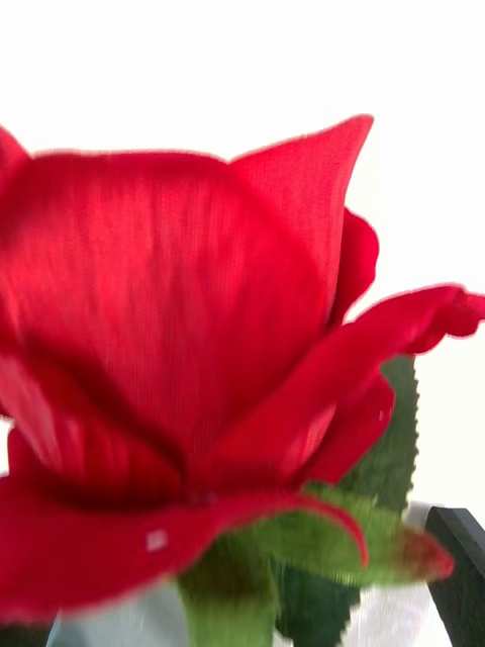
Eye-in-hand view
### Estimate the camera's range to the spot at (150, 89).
4.2 in

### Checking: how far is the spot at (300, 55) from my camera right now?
4.1 in

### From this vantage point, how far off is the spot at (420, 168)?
4.1 in

